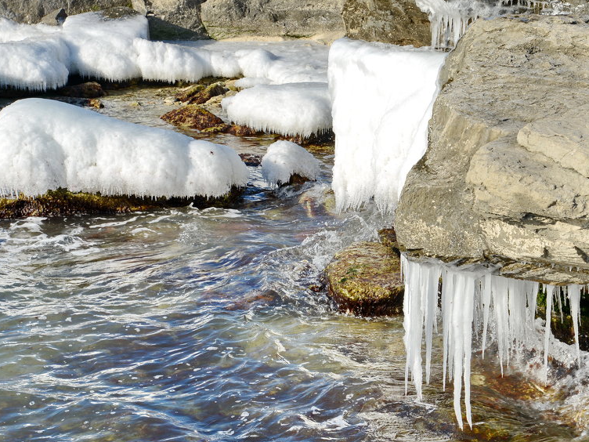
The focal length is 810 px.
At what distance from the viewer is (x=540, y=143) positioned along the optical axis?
380cm

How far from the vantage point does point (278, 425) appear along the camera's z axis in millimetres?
5159

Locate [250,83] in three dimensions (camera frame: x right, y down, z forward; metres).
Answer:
(-0.80, -2.51, 14.84)

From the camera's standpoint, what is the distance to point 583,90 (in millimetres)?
4559

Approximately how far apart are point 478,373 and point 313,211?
405cm

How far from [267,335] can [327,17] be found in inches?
475

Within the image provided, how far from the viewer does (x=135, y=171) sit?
915 centimetres

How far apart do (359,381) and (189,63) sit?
11.4 meters

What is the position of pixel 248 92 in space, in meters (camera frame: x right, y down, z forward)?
(-0.72, -2.04, 12.94)

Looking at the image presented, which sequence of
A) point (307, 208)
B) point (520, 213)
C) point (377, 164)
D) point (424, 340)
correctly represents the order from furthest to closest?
point (307, 208), point (377, 164), point (424, 340), point (520, 213)

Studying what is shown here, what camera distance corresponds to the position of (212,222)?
901cm

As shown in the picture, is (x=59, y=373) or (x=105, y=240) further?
(x=105, y=240)

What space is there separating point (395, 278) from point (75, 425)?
2.87 m

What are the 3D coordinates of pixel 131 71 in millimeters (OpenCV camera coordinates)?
(-3160, -2895, 15926)

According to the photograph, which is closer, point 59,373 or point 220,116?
point 59,373

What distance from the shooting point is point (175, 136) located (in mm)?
9513

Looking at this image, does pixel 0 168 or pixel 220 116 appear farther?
pixel 220 116

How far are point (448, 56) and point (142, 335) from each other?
3289 mm

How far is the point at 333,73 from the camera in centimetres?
898

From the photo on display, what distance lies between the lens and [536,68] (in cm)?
498

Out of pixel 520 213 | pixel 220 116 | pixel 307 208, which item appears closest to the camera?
pixel 520 213

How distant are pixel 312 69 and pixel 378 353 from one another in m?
9.52

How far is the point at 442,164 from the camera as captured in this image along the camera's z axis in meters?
4.44
